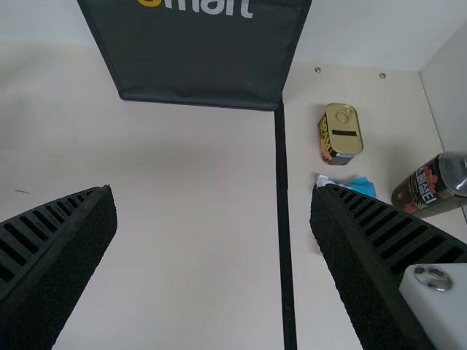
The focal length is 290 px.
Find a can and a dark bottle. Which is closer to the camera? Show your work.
Can: at (341, 144), depth ≈ 46.2 cm
Dark bottle: at (435, 189), depth ≈ 38.2 cm
Depths: 38.2 < 46.2
Closer to the camera: dark bottle
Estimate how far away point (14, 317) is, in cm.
6.3
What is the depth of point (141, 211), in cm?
44.0
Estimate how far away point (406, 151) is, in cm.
52.1
